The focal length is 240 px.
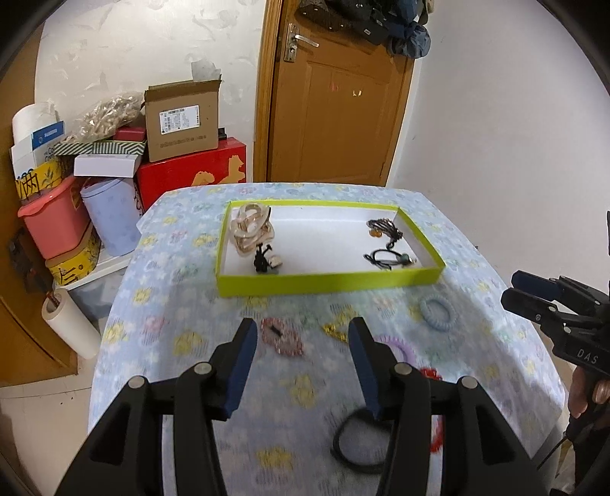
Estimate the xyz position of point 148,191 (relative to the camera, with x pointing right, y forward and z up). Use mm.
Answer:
(-507, 629, 234)

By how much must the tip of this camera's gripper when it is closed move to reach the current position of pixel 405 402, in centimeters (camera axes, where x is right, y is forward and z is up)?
(3.2, -7.3, -0.8)

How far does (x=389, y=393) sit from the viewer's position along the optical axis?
66mm

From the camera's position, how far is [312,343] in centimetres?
20.9

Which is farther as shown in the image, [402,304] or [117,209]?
[117,209]

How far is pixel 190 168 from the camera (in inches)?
26.59

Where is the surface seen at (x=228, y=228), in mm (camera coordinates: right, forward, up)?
(-99, 305, 46)

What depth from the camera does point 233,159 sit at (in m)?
0.75

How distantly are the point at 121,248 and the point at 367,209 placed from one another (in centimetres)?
74.0

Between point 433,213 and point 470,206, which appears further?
point 470,206

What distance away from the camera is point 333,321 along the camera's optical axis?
0.755ft

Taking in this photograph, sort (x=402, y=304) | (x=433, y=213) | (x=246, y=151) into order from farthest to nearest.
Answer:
(x=246, y=151)
(x=433, y=213)
(x=402, y=304)

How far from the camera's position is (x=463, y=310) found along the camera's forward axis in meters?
0.25

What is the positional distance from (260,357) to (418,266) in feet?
0.80

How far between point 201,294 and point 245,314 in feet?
0.18

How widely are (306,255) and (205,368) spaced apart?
9.18 inches

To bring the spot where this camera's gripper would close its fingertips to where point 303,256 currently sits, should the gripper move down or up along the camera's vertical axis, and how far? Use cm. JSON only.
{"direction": "up", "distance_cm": 4.2}

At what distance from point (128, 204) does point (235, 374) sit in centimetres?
72.9

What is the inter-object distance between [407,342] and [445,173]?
1293 millimetres

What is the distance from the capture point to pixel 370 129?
1.10 meters

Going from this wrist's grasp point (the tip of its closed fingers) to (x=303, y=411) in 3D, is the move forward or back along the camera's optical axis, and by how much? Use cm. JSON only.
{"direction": "forward", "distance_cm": 3.0}

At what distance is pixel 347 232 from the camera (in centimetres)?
34.7

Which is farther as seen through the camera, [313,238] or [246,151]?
[246,151]

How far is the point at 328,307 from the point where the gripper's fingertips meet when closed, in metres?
0.12

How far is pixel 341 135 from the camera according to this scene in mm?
1045

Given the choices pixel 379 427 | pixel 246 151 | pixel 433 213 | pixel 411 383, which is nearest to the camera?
pixel 411 383

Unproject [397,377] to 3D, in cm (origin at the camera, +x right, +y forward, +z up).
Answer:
(3.3, 6.9, -4.0)
